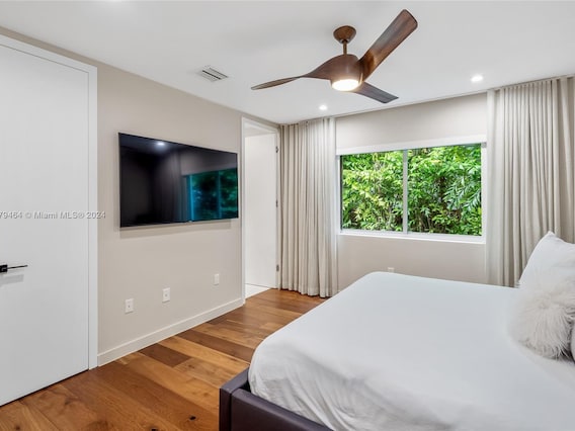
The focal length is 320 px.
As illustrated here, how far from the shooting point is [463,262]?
344 centimetres

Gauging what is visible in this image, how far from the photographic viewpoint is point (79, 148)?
2.48 m

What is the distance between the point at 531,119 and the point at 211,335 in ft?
12.3

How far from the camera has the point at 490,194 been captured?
3199 millimetres

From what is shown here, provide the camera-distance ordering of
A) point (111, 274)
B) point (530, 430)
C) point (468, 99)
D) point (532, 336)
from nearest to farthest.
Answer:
point (530, 430) < point (532, 336) < point (111, 274) < point (468, 99)

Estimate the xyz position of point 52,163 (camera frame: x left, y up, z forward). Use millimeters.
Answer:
(1678, 372, 2336)

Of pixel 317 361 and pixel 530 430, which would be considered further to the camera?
pixel 317 361

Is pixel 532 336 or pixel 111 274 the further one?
pixel 111 274

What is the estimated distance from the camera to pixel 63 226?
241cm

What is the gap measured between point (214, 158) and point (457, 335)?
9.46 ft

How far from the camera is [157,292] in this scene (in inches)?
122

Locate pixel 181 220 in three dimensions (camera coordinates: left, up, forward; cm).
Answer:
(106, -5, 323)

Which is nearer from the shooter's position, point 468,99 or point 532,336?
point 532,336

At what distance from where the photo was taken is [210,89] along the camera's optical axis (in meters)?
3.21

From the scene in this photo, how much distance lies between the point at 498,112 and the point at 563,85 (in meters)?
0.53

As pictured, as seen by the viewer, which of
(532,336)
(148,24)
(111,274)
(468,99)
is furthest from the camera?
(468,99)

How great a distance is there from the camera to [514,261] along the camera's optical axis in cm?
303

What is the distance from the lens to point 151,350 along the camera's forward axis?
114 inches

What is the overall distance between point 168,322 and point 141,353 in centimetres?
40

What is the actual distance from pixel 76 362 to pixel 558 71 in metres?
4.66

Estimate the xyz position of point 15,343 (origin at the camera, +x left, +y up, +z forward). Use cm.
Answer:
(181, -85, 219)

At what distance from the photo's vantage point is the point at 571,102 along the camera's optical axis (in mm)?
2791

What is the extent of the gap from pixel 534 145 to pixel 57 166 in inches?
160
